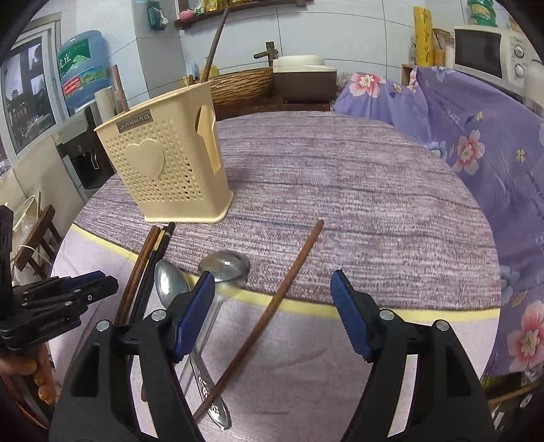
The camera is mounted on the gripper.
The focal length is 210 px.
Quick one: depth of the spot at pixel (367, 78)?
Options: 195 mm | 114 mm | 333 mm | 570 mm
570 mm
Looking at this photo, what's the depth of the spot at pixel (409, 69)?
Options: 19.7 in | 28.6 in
28.6 in
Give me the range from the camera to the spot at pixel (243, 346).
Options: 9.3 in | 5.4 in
5.4 in
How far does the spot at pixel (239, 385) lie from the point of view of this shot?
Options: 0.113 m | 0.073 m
0.113 m
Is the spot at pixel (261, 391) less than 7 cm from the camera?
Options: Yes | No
No
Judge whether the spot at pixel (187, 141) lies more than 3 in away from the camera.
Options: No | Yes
Yes
